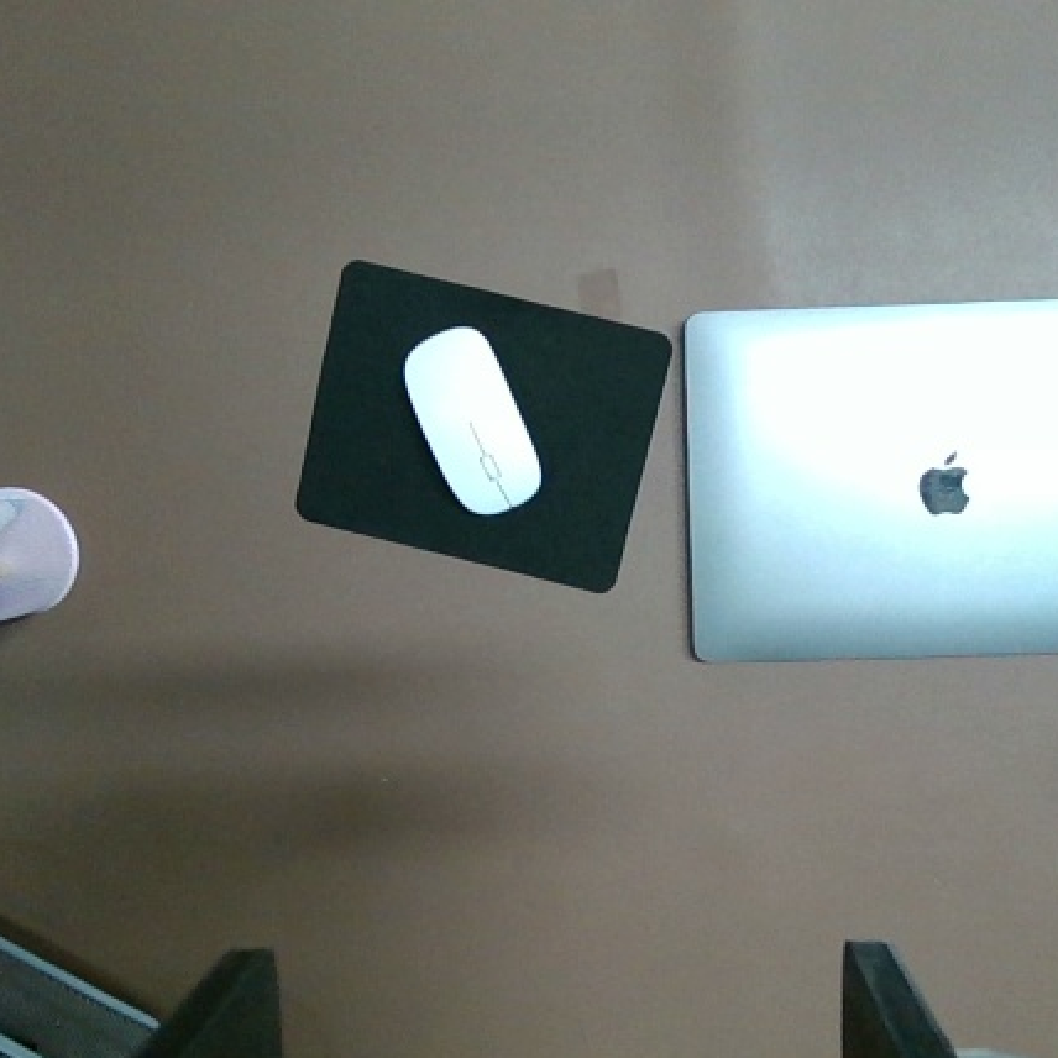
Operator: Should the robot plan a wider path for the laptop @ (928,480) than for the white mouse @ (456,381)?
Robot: yes
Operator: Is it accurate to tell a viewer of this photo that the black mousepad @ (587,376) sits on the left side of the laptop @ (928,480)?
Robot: yes
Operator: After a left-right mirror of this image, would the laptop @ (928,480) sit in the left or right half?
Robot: left
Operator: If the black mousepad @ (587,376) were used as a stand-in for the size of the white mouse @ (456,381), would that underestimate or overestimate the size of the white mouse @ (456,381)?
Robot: overestimate
